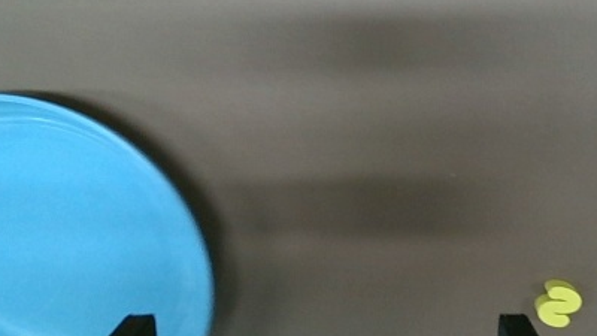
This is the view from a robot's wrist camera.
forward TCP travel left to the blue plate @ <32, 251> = 5.8 inches
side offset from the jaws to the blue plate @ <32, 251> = Left: 6.8 inches
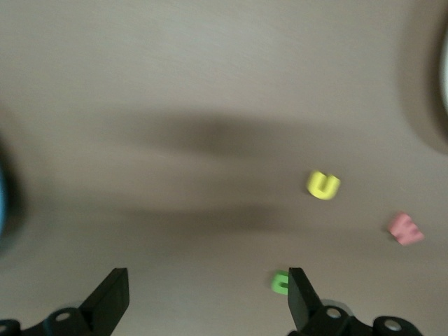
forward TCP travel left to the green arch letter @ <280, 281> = 4.7 inches
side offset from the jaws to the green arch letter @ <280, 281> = Right: 2.7 inches
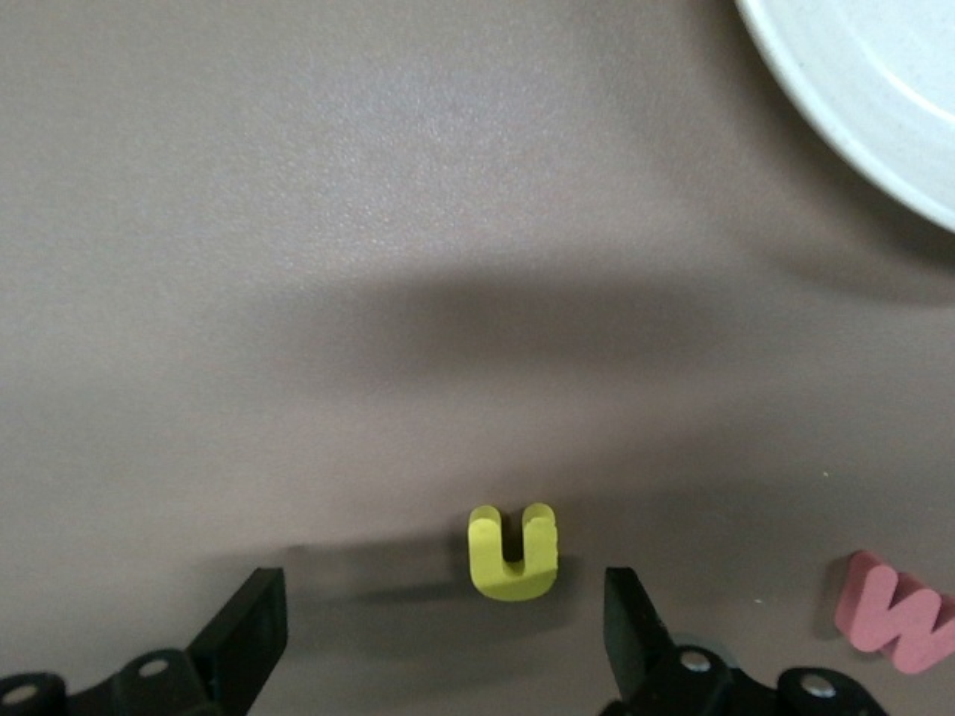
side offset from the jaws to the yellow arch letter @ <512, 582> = Right: 0.7 inches
